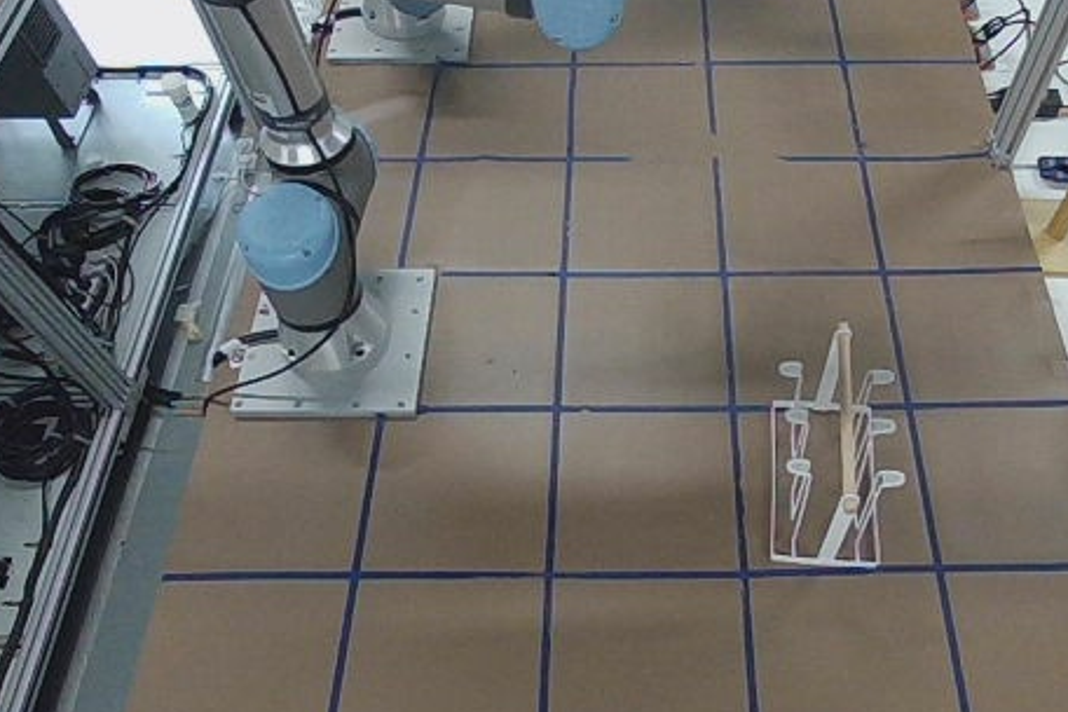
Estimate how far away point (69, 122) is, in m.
2.37
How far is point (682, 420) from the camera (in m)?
1.17
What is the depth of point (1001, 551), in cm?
107.0
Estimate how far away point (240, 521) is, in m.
1.10
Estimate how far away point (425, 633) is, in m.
1.03
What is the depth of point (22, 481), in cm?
186.5
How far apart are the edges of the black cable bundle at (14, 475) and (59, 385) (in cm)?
21.8
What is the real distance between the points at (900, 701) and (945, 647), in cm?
8.6
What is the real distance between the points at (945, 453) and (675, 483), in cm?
35.9
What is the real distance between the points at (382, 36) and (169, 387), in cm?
110.5
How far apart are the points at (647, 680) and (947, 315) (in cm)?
68.4
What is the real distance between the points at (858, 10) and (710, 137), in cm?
44.6
